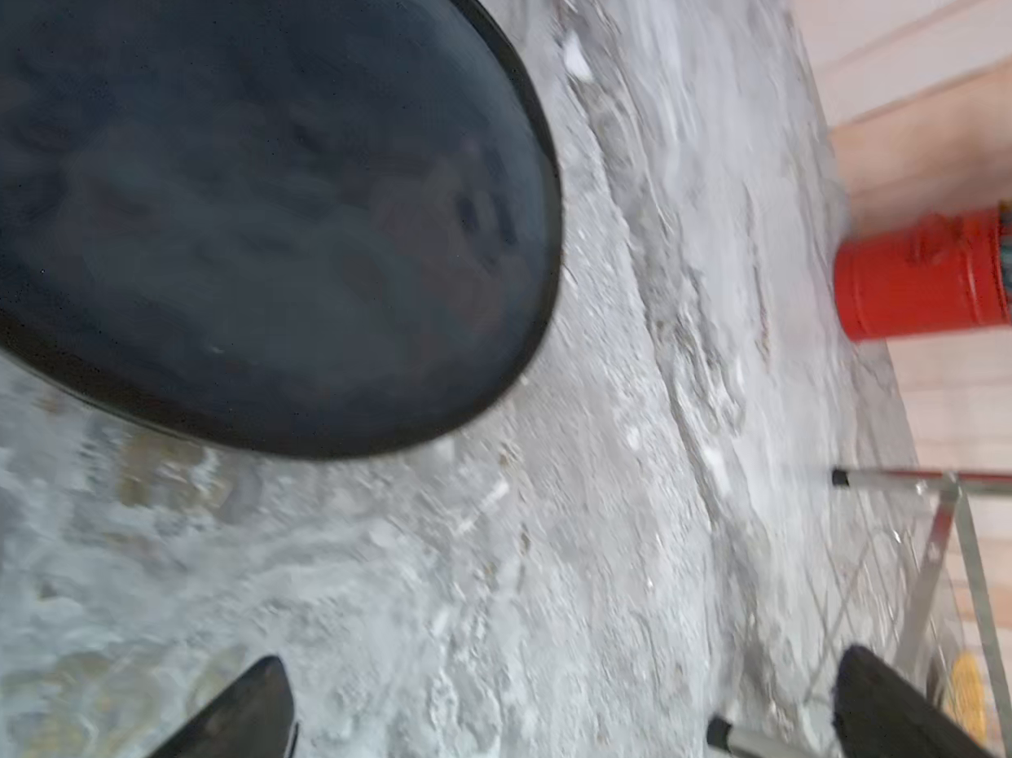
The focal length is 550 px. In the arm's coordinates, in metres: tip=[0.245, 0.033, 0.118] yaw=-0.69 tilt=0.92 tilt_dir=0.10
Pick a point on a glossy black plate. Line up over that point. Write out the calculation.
Glossy black plate: at (173, 127)
Spot straight below the gripper: (318, 577)
Error right in the image ≈ -0.049 m
Error up in the image ≈ 0.118 m
Image right, in the arm's axes = (cos(yaw), sin(yaw)) = (cos(-0.69), sin(-0.69)) = (0.771, -0.637)
Image up, in the arm's axes = (-sin(yaw), cos(yaw)) = (0.637, 0.771)
Move = error right * image right + error up * image up = -0.049 * (0.771, -0.637) + 0.118 * (0.637, 0.771) = (0.037, 0.122) m
Goal = tip + move = (0.245, 0.033) + (0.037, 0.122) = (0.282, 0.155) m
Length of the move = sqrt(0.037^2 + 0.122^2) = 0.127 m
Already lined up (within 0.02 m)? 0.127 >= 0.02, so no
